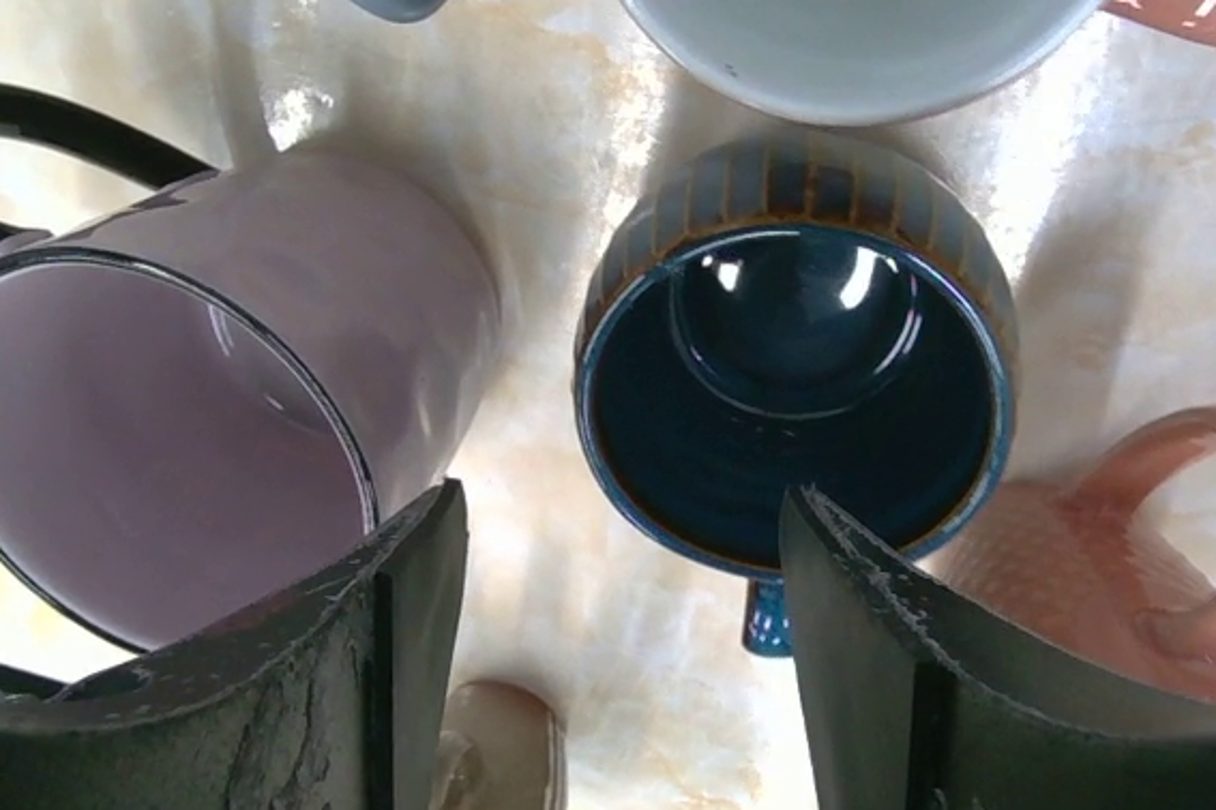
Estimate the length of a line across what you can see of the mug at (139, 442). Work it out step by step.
True size ~ 10.6 cm
Endpoints: (102, 635), (194, 160)
Apparent size = sqrt((194 - 102)**2 + (635 - 160)**2) = 484 px
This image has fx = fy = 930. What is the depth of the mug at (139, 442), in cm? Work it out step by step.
Depth = focal length * true size / apparent size = 930 * 10.6 / 484 = 20.4 cm
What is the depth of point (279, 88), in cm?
21.8
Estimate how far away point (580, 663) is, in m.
0.285
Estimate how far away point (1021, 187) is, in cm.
20.1
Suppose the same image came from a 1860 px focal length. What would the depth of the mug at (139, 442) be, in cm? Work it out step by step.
Depth = focal length * true size / apparent size = 1860 * 10.6 / 484 = 40.7 cm
